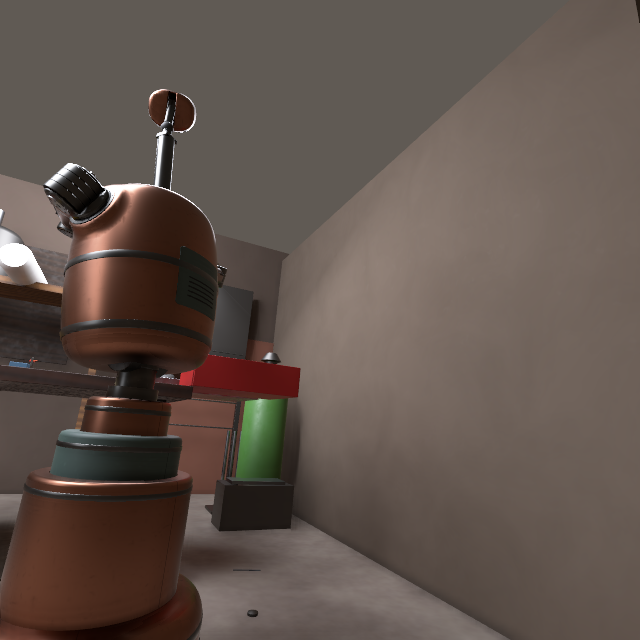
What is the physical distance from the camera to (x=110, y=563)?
2.689ft

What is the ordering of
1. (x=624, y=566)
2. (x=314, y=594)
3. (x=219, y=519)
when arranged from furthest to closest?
(x=219, y=519) > (x=314, y=594) > (x=624, y=566)

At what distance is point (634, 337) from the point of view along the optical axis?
3.708 feet

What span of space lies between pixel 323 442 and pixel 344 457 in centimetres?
29.6

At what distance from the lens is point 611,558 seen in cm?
108.1

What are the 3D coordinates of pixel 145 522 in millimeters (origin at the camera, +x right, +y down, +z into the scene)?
(-386, 448, 873)

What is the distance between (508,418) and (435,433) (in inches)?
15.17

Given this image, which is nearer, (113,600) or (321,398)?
(113,600)

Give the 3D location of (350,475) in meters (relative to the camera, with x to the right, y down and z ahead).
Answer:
(0.177, 0.904, 2.293)

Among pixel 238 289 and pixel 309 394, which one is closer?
pixel 309 394

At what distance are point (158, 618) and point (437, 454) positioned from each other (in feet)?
4.02

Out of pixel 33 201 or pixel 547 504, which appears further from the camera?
pixel 33 201

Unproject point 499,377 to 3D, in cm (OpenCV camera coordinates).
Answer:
(68.7, 22.0, 151.0)

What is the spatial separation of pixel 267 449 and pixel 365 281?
1.34 metres

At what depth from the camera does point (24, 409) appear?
295.3 cm

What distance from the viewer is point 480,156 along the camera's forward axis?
5.983ft

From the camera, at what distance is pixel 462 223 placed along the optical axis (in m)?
1.85

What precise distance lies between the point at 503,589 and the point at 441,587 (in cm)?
30.8

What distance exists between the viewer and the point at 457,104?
204.5 cm

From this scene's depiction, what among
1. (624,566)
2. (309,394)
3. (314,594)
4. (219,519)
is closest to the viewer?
(624,566)

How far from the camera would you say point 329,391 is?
271.3cm

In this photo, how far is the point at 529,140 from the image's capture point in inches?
62.63

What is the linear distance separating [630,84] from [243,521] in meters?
2.67
